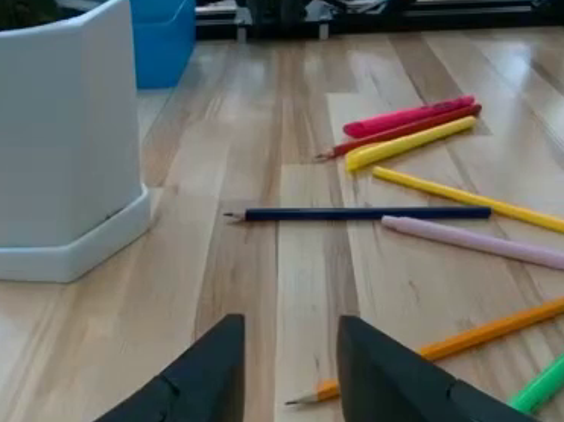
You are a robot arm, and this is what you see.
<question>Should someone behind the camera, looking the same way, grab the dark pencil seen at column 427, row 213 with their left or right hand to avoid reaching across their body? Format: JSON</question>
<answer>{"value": "right"}</answer>
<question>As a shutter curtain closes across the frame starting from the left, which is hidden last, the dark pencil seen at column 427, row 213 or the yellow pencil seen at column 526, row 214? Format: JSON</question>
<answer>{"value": "the yellow pencil"}</answer>
